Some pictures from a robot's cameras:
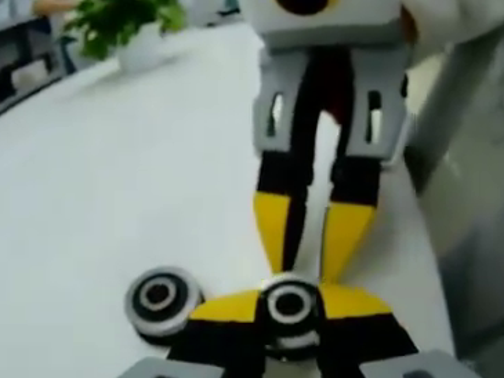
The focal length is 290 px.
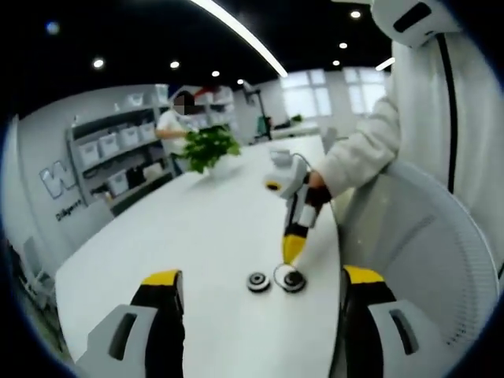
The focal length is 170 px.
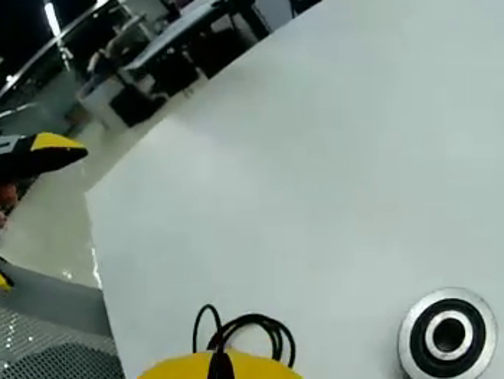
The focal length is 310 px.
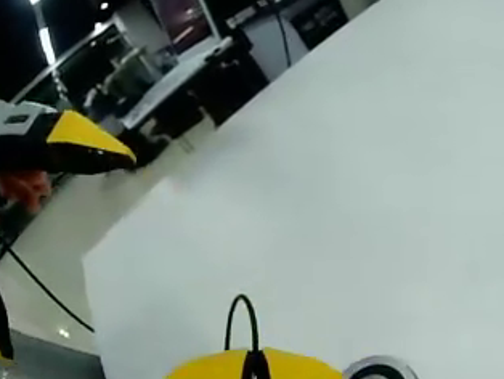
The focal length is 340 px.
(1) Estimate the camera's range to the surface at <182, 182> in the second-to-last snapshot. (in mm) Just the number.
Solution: 304
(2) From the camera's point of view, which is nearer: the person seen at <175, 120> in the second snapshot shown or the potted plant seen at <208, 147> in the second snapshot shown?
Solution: potted plant
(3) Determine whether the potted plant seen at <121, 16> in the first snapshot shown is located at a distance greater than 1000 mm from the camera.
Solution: No
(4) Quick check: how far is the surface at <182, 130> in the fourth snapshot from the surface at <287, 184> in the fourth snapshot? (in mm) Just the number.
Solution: 3553
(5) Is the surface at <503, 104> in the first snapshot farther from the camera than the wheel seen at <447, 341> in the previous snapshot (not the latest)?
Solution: Yes
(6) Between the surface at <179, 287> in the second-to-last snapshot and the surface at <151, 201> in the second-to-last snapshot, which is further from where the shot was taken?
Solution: surface at <151, 201> in the second-to-last snapshot
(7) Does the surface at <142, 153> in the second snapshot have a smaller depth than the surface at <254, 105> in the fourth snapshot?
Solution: No
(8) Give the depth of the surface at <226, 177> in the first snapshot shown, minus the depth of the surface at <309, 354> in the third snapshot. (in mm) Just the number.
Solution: 125
